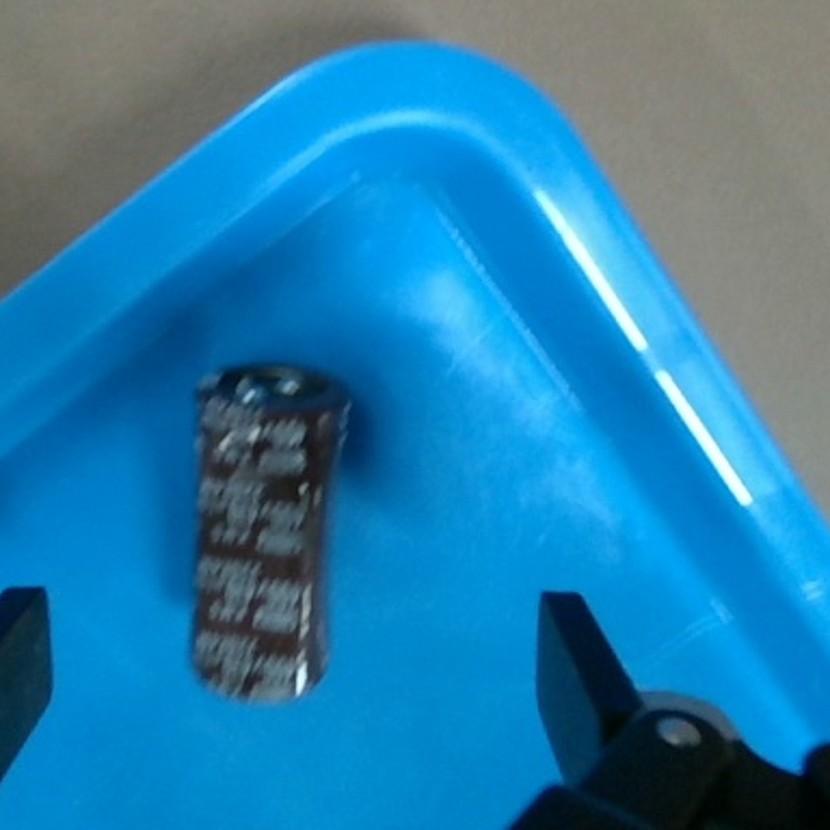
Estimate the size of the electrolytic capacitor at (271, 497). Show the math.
Physical size ~ 6.6 cm
Edges: (268, 699), (273, 366)
Size in pixels = sqrt((273 - 268)**2 + (699 - 366)**2) = 333 px
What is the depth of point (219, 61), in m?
0.16
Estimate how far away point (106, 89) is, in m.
0.16
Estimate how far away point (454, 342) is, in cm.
17.5
